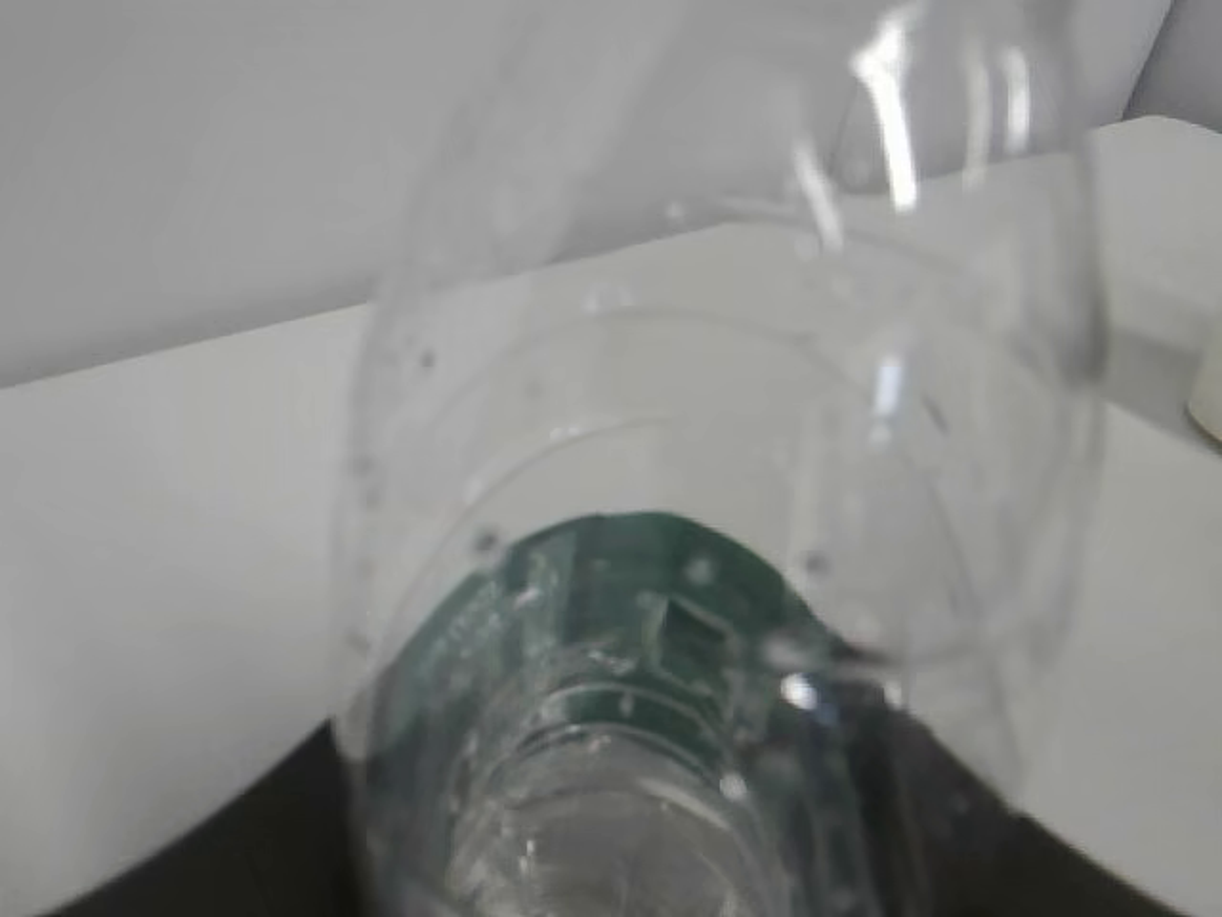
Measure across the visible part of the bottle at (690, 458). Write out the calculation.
True size ~ 23.0 cm
Endpoints: (348, 458), (1095, 458)
Apparent size = 1095 - 348 = 747 px
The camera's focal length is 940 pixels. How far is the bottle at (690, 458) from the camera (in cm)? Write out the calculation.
Depth = focal length * true size / apparent size = 940 * 23.0 / 747 = 28.9 cm
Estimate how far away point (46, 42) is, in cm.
21.9
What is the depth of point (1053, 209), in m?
0.51
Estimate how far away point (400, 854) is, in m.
0.09
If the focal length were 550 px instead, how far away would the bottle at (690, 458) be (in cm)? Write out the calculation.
Depth = focal length * true size / apparent size = 550 * 23.0 / 747 = 16.9 cm
